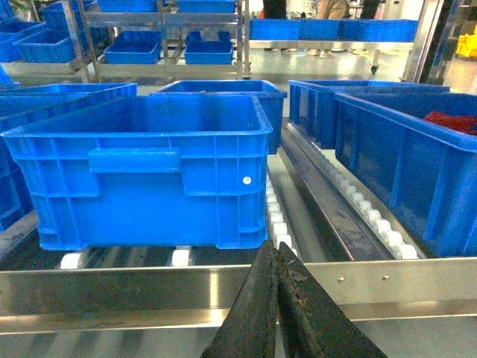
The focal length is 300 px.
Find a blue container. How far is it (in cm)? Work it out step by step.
Location: (153, 171)
Edges: (23, 172), (266, 170)
Apparent span = sqrt((266 - 23)^2 + (172 - 170)^2) = 243 px
True span ≈ 29.6 cm
Distance from the camera = focal length * true span / apparent span = 300 * 29.6 / 243 = 36.5 cm
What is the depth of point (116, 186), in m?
0.366
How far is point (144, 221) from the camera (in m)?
0.392
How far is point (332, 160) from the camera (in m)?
0.860
